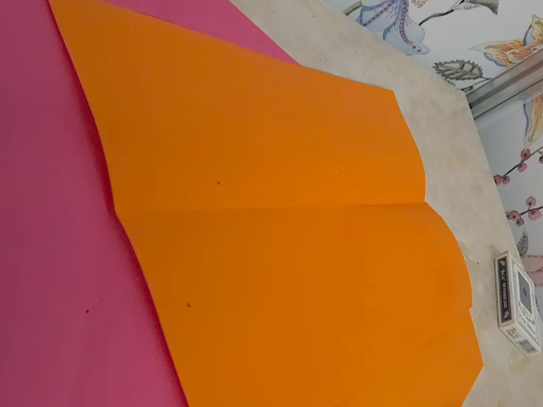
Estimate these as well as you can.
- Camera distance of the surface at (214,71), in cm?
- Somewhere near 30.1 centimeters.
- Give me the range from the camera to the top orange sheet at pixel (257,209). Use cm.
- I'd estimate 28.1 centimeters.
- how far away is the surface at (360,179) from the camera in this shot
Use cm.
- Depth: 36.9 centimeters.
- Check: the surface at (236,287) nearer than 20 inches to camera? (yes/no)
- yes
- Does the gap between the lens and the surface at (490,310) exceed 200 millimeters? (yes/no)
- yes
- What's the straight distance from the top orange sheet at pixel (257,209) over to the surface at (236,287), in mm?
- approx 49 millimeters
